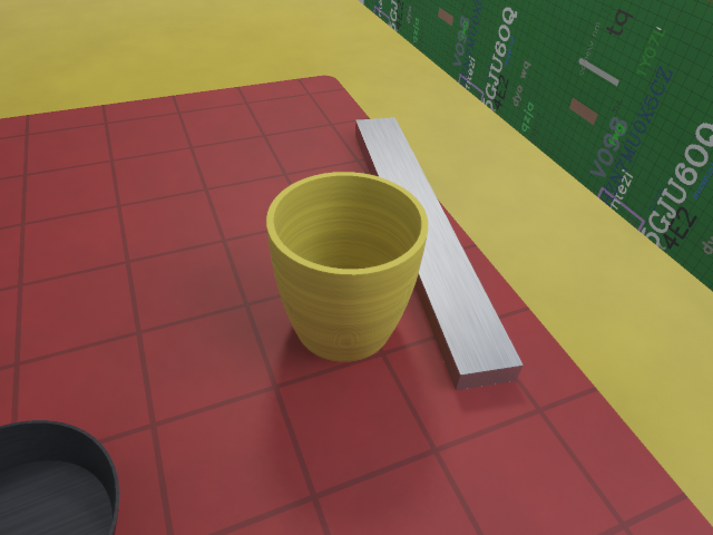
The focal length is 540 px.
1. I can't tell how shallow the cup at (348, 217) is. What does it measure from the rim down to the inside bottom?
7 cm
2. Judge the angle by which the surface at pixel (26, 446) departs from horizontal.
73 degrees
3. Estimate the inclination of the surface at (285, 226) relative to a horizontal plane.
87 degrees
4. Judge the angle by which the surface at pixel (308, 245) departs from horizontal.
82 degrees
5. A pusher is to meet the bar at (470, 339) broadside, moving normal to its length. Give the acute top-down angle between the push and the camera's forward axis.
78 degrees
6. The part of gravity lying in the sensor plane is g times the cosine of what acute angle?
44 degrees
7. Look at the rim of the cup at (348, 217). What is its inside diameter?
7 cm
